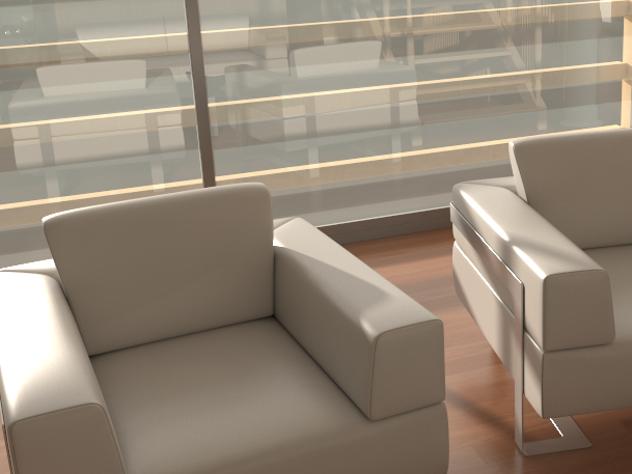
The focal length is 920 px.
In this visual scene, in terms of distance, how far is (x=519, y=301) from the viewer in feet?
7.70

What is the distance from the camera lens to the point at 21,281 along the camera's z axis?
237 centimetres

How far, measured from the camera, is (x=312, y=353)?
88.8 inches

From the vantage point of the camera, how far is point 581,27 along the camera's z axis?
4242 millimetres

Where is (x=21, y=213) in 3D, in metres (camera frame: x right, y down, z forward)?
(-1.18, -0.10, 3.81)

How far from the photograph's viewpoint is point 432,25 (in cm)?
403

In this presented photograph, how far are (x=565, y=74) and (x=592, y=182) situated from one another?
5.47ft

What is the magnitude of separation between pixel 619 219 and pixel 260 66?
173cm

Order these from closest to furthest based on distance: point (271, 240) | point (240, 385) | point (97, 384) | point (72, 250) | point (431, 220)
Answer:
1. point (97, 384)
2. point (240, 385)
3. point (72, 250)
4. point (271, 240)
5. point (431, 220)

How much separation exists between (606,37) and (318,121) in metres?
1.49

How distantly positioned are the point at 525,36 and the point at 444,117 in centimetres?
54

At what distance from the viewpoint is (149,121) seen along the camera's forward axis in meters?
3.85

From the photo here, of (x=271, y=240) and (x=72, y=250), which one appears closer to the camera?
(x=72, y=250)

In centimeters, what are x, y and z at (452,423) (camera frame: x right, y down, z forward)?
(40, 54, 267)

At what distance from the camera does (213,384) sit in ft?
7.05

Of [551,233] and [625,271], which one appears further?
[625,271]

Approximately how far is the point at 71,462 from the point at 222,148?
2324mm

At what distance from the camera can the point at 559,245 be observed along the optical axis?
92.2 inches

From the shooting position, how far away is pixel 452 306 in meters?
3.46

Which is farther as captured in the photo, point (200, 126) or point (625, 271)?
point (200, 126)

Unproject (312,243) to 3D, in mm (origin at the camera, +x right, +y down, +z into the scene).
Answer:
(-7, 16, 2490)

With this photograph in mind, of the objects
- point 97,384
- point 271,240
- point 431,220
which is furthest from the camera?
point 431,220

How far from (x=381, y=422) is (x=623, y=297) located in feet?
2.80
